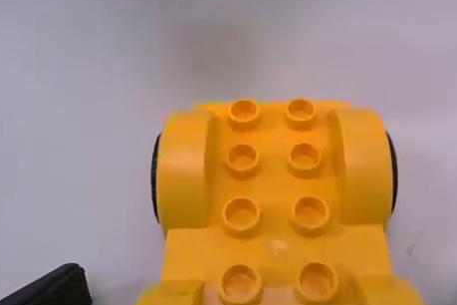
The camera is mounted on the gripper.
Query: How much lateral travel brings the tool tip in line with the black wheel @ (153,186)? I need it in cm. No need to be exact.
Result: left 3 centimeters
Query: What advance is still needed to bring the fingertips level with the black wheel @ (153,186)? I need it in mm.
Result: around 13 millimeters
